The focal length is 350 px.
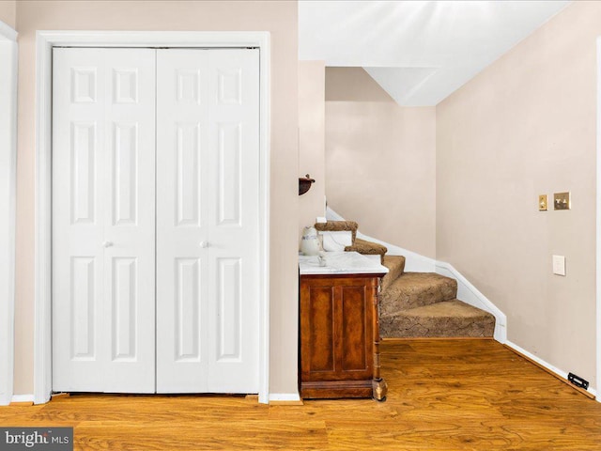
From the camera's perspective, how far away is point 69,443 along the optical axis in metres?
1.68

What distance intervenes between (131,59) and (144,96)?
0.23m

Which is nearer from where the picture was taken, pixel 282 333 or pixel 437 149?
pixel 282 333

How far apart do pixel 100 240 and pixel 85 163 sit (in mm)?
454

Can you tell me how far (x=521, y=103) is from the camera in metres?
2.70

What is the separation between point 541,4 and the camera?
2223mm

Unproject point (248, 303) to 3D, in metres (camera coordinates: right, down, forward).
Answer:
(-0.31, 0.46, 2.09)

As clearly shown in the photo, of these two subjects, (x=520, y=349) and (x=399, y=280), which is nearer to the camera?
(x=520, y=349)

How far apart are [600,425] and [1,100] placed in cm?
369

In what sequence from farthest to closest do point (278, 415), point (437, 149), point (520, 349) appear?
point (437, 149)
point (520, 349)
point (278, 415)

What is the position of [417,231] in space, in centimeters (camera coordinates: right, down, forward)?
(140, 7, 421)

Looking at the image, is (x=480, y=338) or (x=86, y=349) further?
(x=480, y=338)

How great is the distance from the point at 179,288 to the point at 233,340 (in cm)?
44

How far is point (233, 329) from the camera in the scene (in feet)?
6.86

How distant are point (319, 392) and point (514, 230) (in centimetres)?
201

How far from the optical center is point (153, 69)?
2.06m

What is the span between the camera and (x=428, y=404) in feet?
6.66

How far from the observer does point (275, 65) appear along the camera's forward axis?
6.65 ft

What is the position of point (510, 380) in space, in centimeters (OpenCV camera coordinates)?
(138, 102, 232)

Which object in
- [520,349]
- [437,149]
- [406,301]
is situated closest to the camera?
[520,349]

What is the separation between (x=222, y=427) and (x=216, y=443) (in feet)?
0.40

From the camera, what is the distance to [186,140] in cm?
207

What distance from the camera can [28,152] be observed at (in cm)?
203
